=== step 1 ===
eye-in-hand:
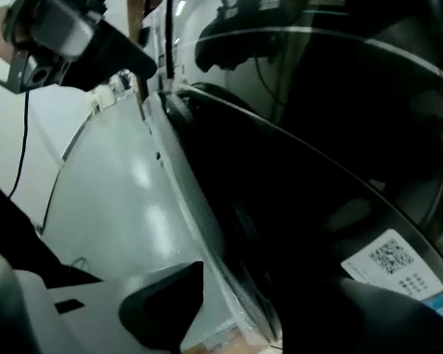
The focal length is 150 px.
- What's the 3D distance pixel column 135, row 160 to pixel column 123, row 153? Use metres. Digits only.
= 0.25
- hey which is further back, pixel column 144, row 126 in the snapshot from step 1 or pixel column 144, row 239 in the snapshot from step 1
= pixel column 144, row 126 in the snapshot from step 1
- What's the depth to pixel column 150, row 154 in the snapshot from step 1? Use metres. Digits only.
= 1.34
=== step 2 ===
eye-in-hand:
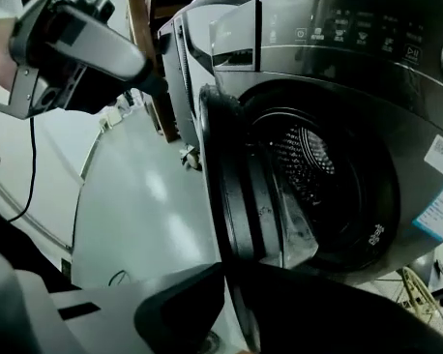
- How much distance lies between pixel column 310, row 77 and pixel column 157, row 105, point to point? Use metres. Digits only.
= 1.63
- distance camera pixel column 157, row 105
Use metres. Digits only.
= 1.45
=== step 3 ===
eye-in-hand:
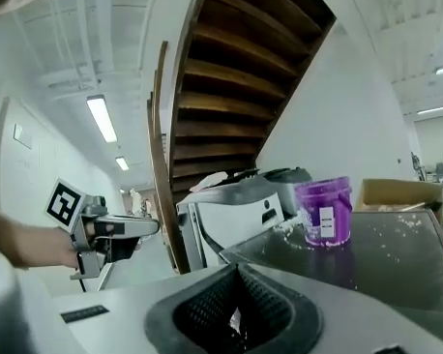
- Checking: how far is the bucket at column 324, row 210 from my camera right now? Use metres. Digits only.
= 0.31
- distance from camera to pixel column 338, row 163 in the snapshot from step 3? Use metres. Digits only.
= 1.16
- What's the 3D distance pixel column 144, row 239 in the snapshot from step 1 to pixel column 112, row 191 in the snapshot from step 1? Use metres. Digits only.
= 0.54
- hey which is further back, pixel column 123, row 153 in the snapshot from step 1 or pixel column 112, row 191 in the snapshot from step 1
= pixel column 123, row 153 in the snapshot from step 1
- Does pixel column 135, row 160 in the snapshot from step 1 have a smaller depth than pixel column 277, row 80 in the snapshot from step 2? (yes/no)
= No
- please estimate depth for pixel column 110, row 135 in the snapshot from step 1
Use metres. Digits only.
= 1.79
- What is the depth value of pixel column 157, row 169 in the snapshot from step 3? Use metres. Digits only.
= 1.64
